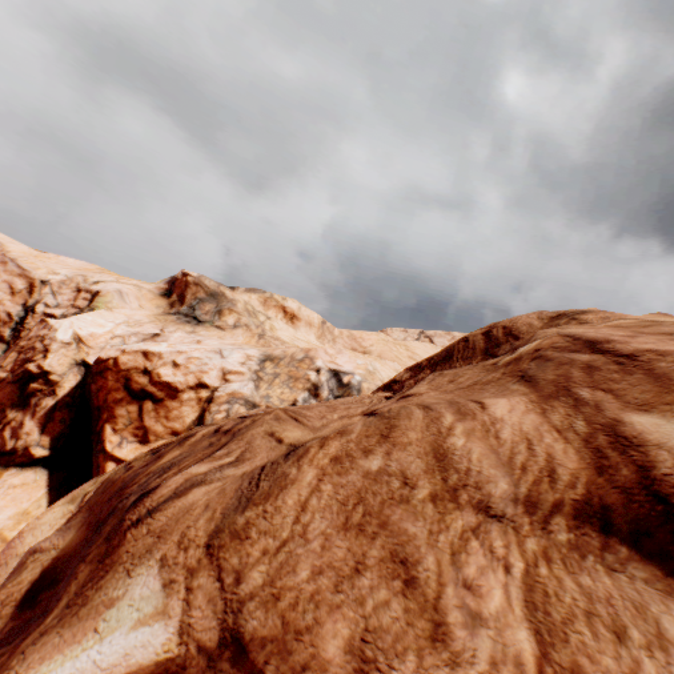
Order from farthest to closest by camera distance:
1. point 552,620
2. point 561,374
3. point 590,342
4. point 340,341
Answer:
point 340,341
point 590,342
point 561,374
point 552,620

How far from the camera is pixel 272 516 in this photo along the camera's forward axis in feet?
15.9

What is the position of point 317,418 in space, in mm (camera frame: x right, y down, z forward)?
(-406, 1692, 8967)

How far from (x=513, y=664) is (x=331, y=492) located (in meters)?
2.22

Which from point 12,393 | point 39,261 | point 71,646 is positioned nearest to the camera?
point 71,646

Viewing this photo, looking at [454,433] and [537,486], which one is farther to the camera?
[454,433]

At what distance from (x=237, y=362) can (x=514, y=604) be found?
23.7m

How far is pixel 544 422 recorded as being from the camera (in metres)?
5.87

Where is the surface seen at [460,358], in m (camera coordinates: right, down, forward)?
(3.90, 0.68, 13.63)

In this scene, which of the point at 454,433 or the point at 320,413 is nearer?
the point at 454,433

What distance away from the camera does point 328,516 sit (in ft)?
15.5

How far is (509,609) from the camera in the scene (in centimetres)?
395

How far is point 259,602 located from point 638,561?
3.75 m

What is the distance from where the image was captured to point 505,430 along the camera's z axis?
18.7ft

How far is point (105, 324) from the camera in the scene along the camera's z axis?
101 feet

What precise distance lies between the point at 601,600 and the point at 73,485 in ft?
90.0

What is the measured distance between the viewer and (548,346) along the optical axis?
27.3 feet

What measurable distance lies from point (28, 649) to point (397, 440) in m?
4.48

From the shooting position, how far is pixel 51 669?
4.14 m

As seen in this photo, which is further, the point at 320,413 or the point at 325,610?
the point at 320,413

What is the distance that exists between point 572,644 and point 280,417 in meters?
5.75

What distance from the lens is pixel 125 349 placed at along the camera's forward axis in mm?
24310

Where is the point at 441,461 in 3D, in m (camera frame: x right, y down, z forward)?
(1.26, 1.49, 5.24)
